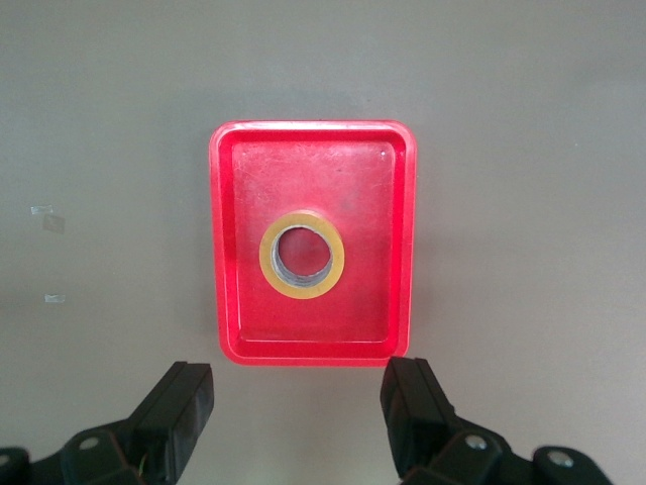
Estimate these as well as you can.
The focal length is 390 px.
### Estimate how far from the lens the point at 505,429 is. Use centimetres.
60 cm.

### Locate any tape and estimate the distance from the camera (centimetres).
302,257, 55 cm

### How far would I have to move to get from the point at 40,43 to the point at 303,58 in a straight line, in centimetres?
35 cm.

